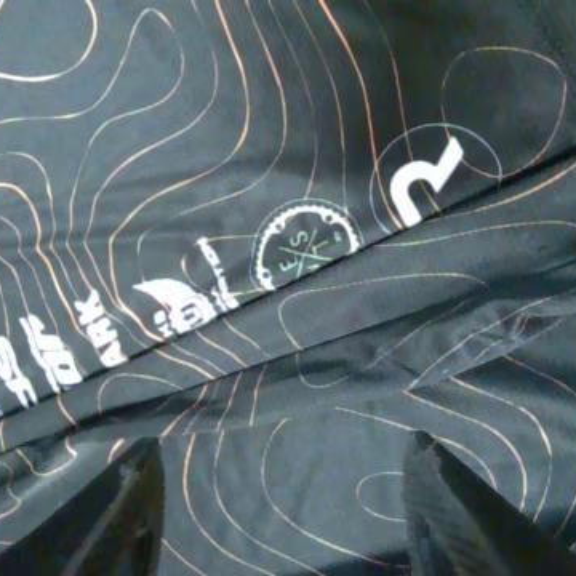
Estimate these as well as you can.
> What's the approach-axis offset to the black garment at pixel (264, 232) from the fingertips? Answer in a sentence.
The gripper's remaining advance to be level with the black garment at pixel (264, 232) is 120 mm.
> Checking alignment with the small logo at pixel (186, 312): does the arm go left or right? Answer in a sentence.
To reach the small logo at pixel (186, 312), the hand has to go left.
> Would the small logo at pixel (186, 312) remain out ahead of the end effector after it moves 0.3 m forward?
no
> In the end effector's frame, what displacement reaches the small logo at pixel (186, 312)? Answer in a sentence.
In the end effector's own frame, reaching the small logo at pixel (186, 312) takes a move of 39 mm left, 28 mm down and 118 mm forward.
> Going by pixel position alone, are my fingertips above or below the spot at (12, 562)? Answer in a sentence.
In the shot, the fingertips are above the spot at (12, 562).
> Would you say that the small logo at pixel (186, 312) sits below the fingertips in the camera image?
No.
